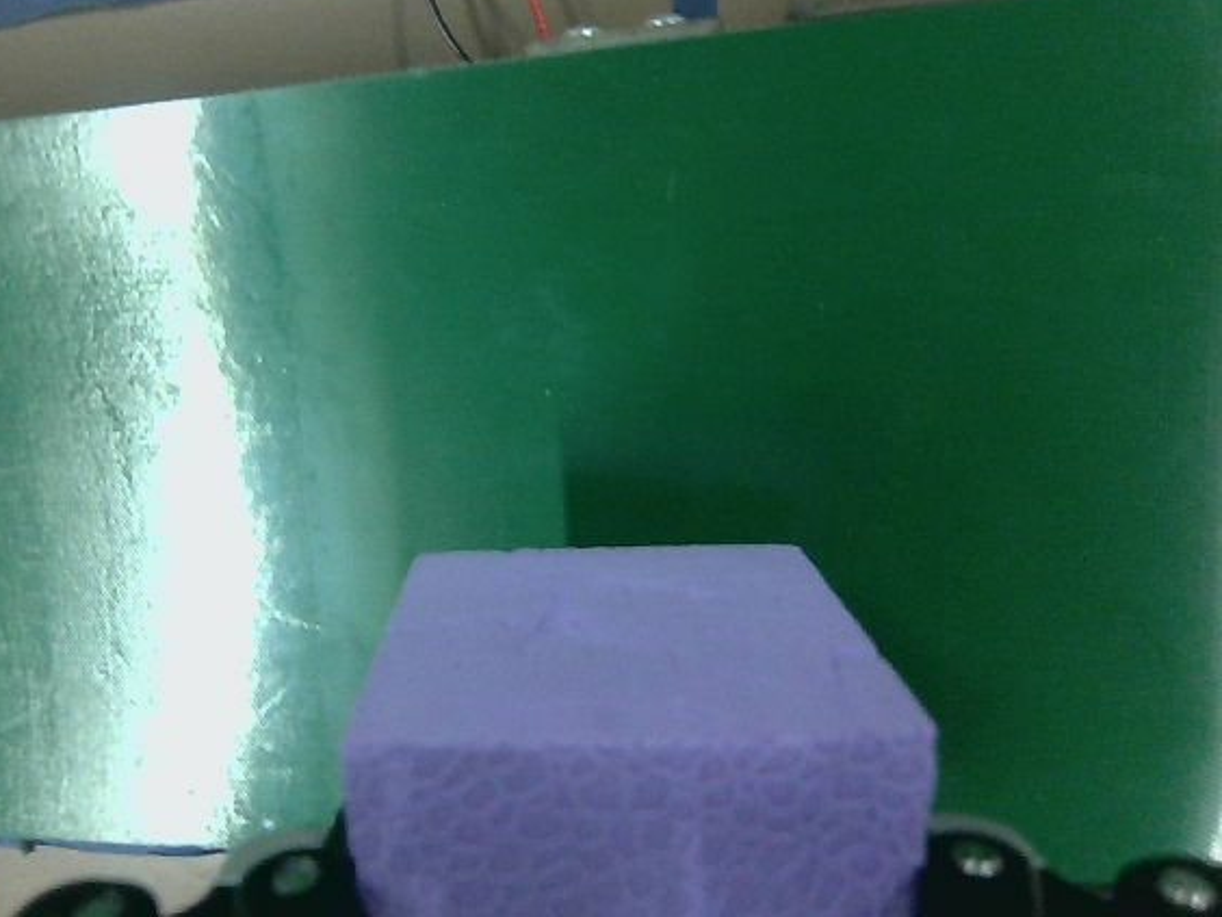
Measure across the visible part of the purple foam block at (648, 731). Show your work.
True size ≈ 6.4 cm
Edge pixels: (349, 731), (932, 731)
Apparent size = 932 − 349 = 583 px
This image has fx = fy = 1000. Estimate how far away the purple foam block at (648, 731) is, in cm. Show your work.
Depth = focal length × true size / apparent size = 1000 × 6.4 / 583 = 11.0 cm
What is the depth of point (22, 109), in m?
0.271
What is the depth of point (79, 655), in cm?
21.3
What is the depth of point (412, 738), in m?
0.111
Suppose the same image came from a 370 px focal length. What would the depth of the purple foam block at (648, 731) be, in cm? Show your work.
Depth = focal length × true size / apparent size = 370 × 6.4 / 583 = 4.1 cm
